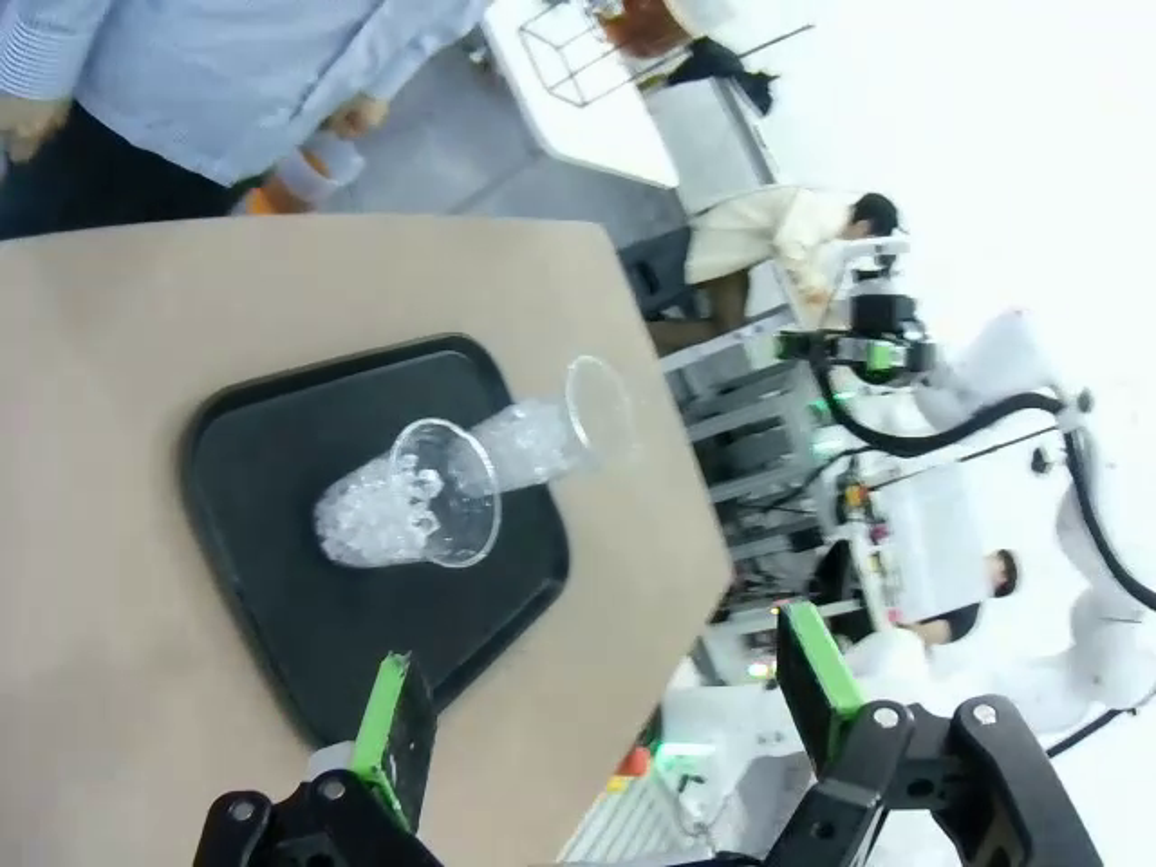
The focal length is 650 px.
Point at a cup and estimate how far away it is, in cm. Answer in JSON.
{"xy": [400, 510], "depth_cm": 36.0}
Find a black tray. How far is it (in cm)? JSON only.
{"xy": [271, 441], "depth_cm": 40.4}
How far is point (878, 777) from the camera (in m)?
0.086
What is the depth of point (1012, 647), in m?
3.689
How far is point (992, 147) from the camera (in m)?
2.872
